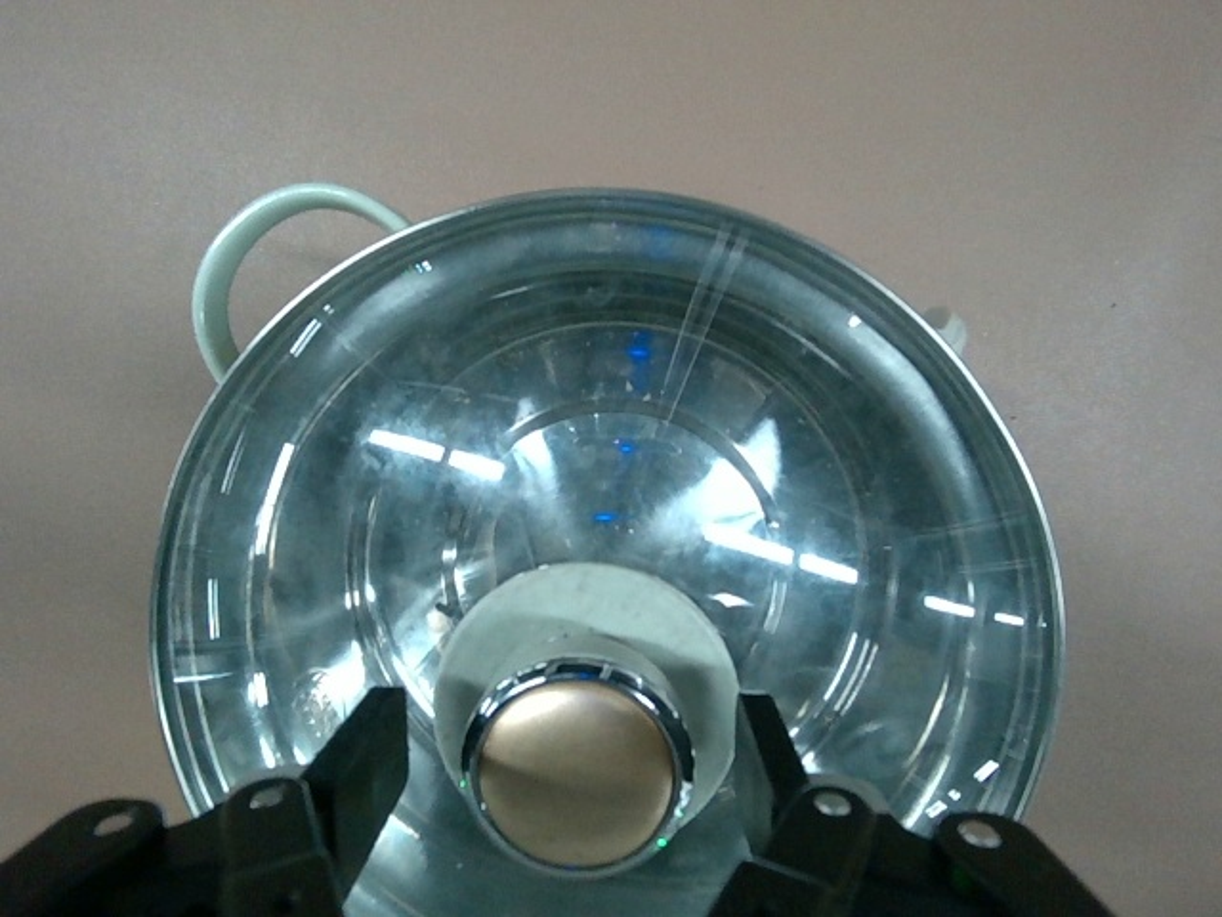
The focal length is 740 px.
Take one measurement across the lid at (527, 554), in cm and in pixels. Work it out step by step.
Actual span ~ 22.7 cm
Endpoints: (161, 554), (1053, 554)
Span in pixels = 1053 - 161 = 892 px
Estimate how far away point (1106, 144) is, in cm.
30.0
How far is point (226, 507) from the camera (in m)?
0.197
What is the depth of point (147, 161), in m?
0.320
